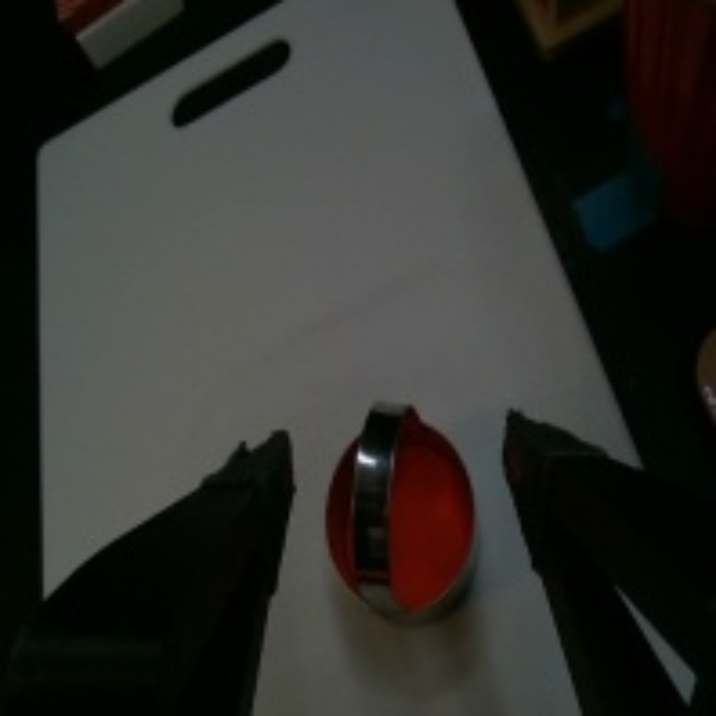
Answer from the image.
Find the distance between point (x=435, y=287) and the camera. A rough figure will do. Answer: 0.26 m
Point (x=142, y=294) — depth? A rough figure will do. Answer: 0.31 m
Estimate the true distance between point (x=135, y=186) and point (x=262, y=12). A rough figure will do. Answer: 0.12 m
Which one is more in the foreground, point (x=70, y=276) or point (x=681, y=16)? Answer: point (x=681, y=16)
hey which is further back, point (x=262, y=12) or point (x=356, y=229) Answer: point (x=262, y=12)
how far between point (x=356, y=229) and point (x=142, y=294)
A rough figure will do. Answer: 0.12 m
